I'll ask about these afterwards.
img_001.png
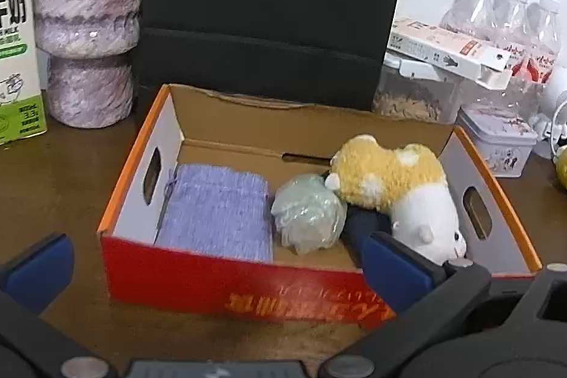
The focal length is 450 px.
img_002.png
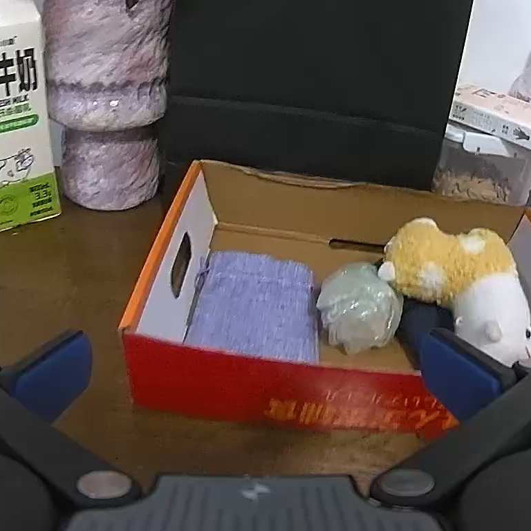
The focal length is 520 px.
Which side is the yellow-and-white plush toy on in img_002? Right.
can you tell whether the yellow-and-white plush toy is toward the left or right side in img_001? Right.
